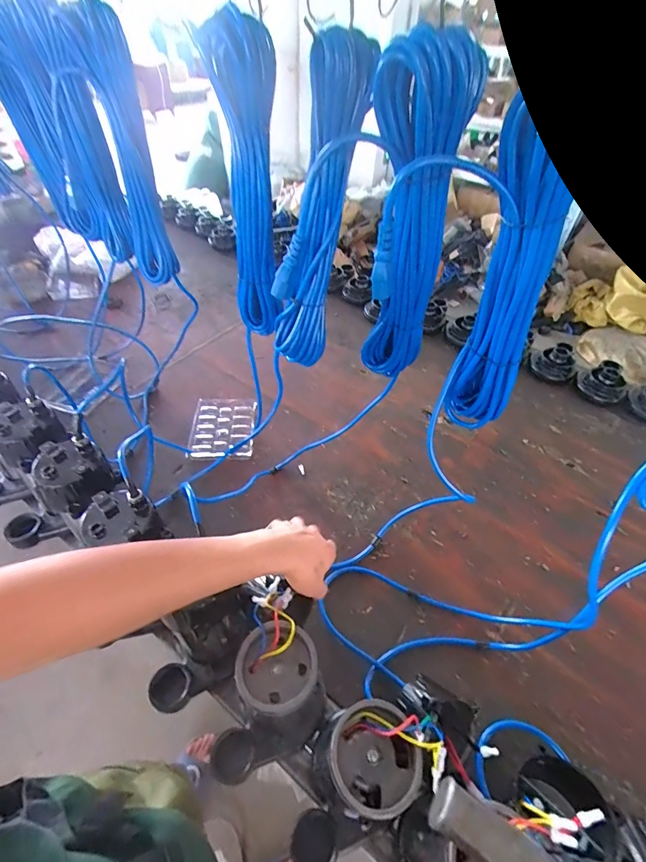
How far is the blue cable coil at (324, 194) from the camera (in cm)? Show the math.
Opposite edges: (350, 27), (286, 359)
Actual span ≈ 40.5 cm
Apparent span = √((350 - 286)² + (359 - 27)²) = 338 px
Focal length ≈ 390 px
Depth = focal length · actual span / apparent span = 390 · 40.5 / 338 = 46.7 cm
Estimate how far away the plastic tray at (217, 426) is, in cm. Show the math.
Opposite edges: (191, 429), (253, 429)
Actual span ≈ 14.5 cm
Apparent span = 253 - 191 = 62 px
Depth = focal length · actual span / apparent span = 390 · 14.5 / 62 = 91.2 cm
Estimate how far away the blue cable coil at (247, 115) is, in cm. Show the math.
Opposite edges: (222, 6), (274, 330)
Actual span ≈ 42.3 cm
Apparent span = √((274 - 222)² + (330 - 6)²) = 328 px
Depth = focal length · actual span / apparent span = 390 · 42.3 / 328 = 50.3 cm
